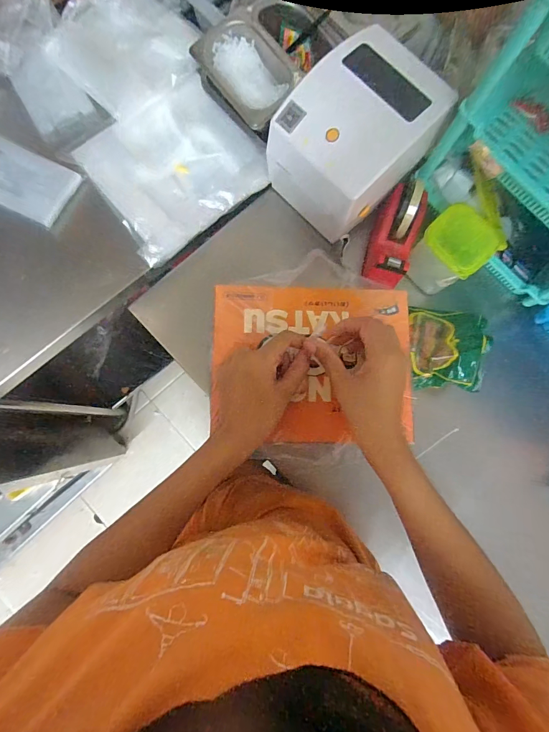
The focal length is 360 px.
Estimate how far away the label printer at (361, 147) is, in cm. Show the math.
Endpoints: (420, 59), (283, 199)
Physical span: about 29.3 cm
Span in pixels = sqrt((420 - 283)^2 + (199 - 59)^2) = 196 px
Distance from the camera = focal length * physical span / span in pixels = 360 * 29.3 / 196 = 53.8 cm
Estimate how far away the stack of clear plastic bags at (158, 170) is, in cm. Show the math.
Endpoints: (112, 208), (233, 120)
Physical span: about 25.1 cm
Span in pixels = sqrt((233 - 112)^2 + (208 - 120)^2) = 150 px
Distance from the camera = focal length * physical span / span in pixels = 360 * 25.1 / 150 = 60.2 cm
